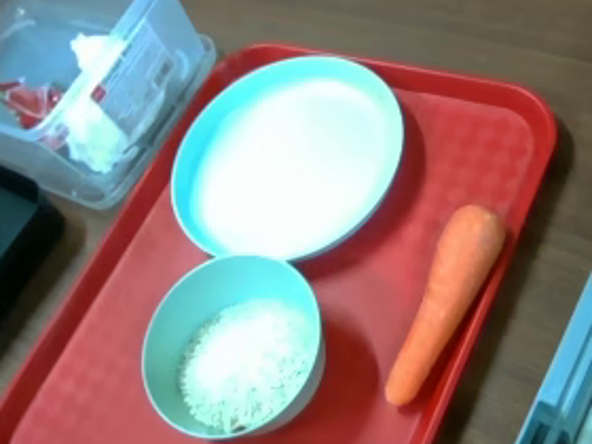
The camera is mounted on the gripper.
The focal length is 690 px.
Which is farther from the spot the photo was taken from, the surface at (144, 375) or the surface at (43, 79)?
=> The surface at (43, 79)
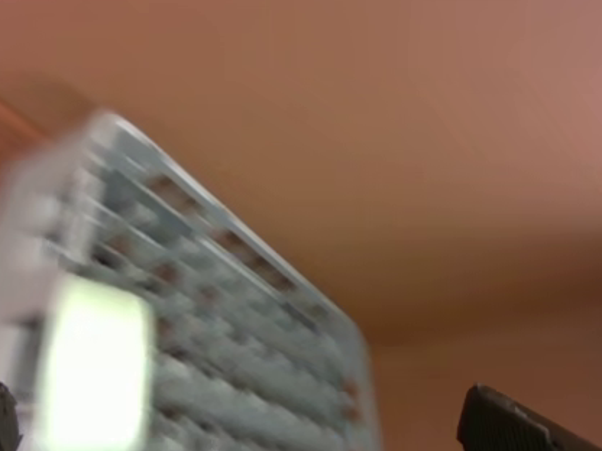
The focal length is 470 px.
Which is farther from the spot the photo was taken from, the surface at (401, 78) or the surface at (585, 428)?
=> The surface at (585, 428)
